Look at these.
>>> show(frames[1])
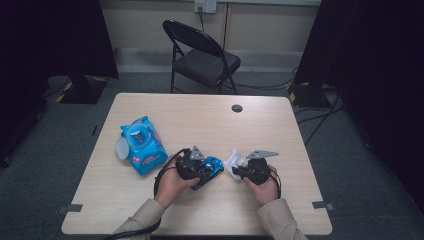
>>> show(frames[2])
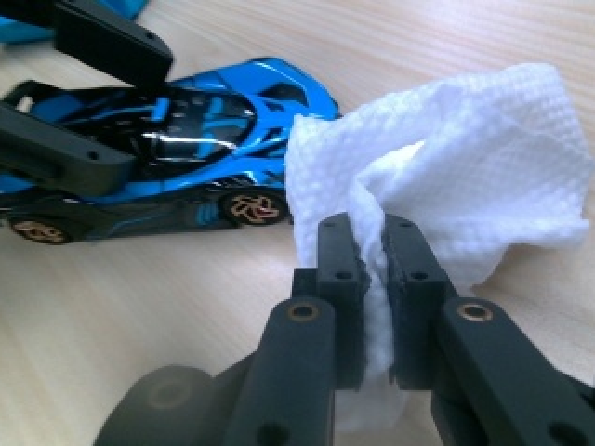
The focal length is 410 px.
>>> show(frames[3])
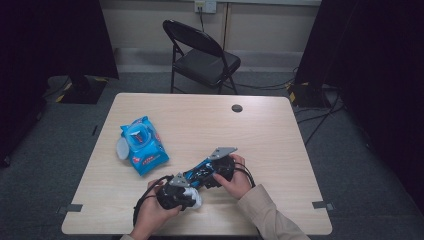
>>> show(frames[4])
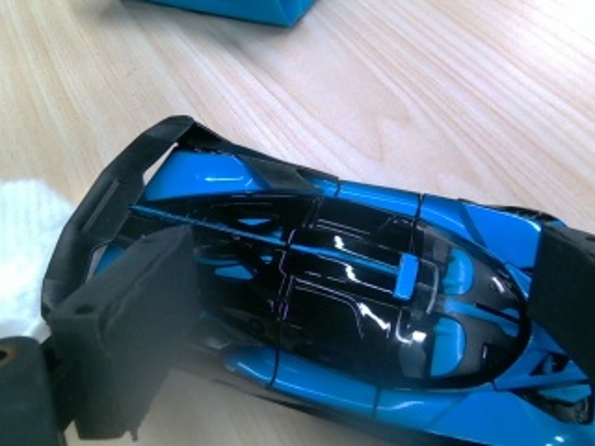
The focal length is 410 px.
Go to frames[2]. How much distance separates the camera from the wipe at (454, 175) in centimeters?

8.8

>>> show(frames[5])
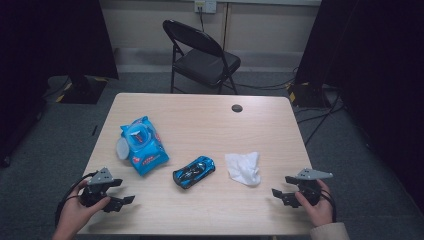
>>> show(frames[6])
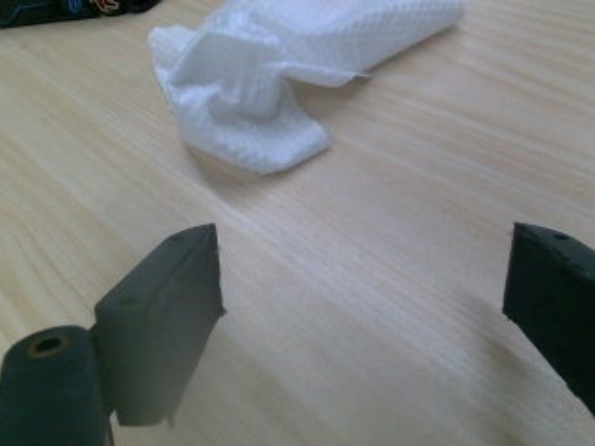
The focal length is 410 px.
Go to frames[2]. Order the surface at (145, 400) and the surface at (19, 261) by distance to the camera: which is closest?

surface at (145, 400)

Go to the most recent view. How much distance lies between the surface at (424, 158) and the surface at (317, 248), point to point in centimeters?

5.3

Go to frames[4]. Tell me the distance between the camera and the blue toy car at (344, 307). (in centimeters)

9.2

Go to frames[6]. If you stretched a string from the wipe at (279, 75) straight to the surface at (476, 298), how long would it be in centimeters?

10.3

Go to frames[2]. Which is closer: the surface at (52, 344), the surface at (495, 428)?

surface at (495, 428)

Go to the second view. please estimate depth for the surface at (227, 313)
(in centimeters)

13.6

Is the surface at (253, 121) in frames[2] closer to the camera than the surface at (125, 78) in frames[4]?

yep

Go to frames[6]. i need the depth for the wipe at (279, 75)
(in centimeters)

14.9

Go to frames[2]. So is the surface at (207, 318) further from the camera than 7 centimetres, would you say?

yep

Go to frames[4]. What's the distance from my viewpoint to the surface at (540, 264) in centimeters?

8.2

